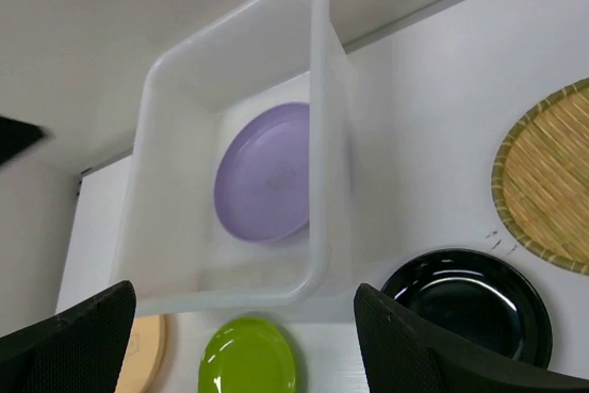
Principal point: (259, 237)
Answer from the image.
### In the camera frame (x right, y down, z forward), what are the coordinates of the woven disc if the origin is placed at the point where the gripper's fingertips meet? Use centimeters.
(25.7, -8.3, 21.8)

